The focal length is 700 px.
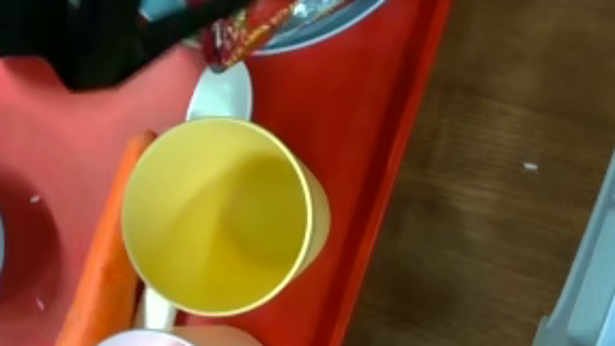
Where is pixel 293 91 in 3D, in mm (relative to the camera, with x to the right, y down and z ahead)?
(-7, -40, 345)

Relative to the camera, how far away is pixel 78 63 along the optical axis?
23.3 cm

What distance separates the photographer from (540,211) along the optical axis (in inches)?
12.37

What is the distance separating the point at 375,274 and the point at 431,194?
0.046 meters

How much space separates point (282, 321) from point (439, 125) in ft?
0.393

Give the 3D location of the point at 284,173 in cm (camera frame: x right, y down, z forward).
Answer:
(-1.1, 0.0, 32.7)

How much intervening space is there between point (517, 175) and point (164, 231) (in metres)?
0.158

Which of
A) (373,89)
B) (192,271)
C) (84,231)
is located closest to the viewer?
(192,271)

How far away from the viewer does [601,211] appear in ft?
0.880

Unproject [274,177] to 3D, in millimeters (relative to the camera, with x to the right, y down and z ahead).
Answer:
(-16, 2, 329)

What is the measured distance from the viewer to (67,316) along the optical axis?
34.2 centimetres

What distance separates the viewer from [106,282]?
13.36 inches

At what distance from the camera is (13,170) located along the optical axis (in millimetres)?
386

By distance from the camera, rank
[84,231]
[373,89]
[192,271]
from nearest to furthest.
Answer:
[192,271] < [373,89] < [84,231]

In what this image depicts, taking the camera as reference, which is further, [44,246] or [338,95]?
[44,246]

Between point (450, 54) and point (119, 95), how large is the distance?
174mm

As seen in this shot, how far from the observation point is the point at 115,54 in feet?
0.751

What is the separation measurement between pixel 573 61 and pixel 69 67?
21.5 centimetres

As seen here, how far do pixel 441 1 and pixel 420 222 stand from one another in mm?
101

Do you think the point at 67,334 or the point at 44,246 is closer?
the point at 67,334

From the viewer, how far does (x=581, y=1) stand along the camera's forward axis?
0.316 m

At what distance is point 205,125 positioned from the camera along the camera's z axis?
0.263 metres
